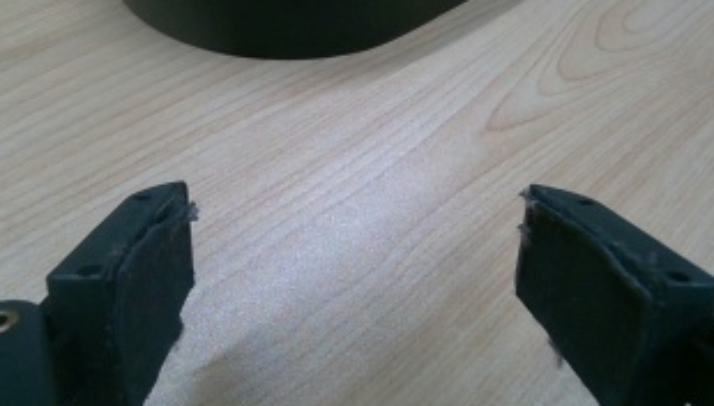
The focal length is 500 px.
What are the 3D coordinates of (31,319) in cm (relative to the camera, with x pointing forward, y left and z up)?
(6.0, 4.1, -1.5)

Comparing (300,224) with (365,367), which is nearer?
(365,367)

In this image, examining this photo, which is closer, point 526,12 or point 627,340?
point 627,340

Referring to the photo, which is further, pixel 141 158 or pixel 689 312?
pixel 141 158

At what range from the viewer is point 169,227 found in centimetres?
8.2

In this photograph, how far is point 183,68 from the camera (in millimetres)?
174

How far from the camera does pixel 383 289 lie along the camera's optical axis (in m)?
0.13

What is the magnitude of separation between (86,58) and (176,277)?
12.5cm

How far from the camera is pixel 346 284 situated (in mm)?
132

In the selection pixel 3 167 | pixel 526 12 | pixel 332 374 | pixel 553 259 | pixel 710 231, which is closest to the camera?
pixel 553 259

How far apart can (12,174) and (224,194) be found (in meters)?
0.06

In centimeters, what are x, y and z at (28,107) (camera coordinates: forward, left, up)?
(15.3, 10.8, 3.1)

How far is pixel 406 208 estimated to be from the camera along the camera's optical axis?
0.490 ft

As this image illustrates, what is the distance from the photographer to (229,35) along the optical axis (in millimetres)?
174

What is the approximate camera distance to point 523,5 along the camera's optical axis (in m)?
0.23

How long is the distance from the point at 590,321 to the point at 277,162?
0.327 ft

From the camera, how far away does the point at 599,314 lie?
78mm

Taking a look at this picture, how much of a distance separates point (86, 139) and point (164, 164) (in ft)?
0.09

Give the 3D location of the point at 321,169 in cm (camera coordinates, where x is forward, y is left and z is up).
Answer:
(15.4, 1.1, 1.0)

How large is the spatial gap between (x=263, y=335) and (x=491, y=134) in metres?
0.10

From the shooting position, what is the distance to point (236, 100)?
167 millimetres

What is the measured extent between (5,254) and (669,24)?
266mm

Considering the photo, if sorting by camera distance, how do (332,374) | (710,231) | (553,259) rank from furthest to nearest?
(710,231) → (332,374) → (553,259)
